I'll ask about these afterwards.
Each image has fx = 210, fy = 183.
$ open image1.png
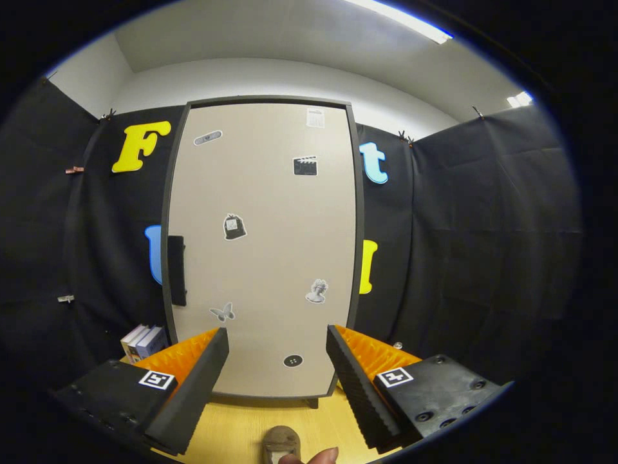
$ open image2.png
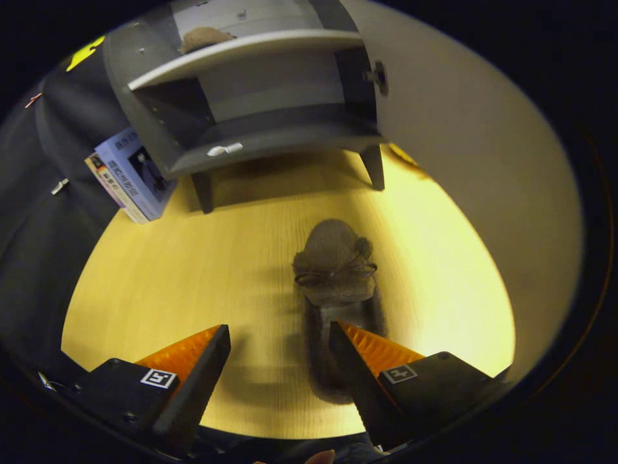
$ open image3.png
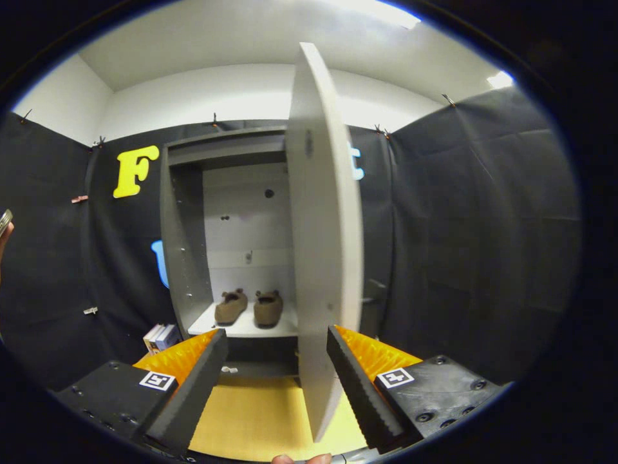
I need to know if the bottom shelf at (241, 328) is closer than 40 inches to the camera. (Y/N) Y
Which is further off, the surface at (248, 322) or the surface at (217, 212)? The surface at (217, 212)
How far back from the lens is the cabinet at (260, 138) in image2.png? About 12 inches
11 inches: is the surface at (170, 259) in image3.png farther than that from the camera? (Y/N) Y
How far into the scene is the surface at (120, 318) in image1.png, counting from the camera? About 25 inches
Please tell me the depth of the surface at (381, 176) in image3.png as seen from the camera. About 50 inches
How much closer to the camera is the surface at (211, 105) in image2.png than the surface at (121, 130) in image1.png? 10 inches
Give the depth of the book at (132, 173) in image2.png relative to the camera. About 12 inches
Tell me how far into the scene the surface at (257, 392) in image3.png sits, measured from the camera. About 20 inches
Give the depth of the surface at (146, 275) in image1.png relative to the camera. About 28 inches
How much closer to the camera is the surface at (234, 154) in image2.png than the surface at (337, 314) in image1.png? 5 inches
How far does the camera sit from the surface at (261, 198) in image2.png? About 15 inches
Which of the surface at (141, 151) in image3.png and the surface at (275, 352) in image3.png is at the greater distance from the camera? The surface at (141, 151) in image3.png
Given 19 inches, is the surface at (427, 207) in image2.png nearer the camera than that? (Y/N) Y
